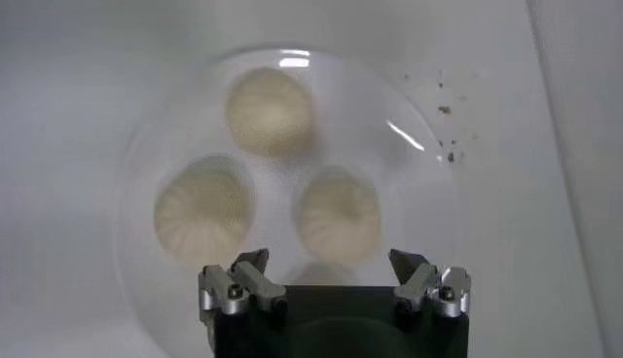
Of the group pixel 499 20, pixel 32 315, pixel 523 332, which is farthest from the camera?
pixel 499 20

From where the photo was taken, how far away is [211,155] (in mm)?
295

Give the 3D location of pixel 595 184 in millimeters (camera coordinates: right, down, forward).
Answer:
(315, 4, 355)

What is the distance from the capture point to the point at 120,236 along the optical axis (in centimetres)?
27.3

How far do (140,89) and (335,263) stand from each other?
244mm

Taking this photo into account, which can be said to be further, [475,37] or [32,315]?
[475,37]

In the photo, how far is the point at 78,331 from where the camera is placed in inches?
10.36

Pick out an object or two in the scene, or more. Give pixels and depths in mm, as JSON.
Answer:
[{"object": "others", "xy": [201, 209], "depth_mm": 288}]

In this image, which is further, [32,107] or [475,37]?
[475,37]

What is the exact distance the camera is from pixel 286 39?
321 mm

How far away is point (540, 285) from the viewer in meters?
0.341

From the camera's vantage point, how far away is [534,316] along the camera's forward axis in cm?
33.7

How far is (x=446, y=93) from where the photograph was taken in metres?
0.347

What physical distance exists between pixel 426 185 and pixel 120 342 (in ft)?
1.038

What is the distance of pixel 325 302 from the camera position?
0.498 ft

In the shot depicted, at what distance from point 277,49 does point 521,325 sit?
14.90 inches

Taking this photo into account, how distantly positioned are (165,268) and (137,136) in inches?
4.62

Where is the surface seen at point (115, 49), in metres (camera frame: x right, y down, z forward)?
(-0.185, -0.122, 0.293)
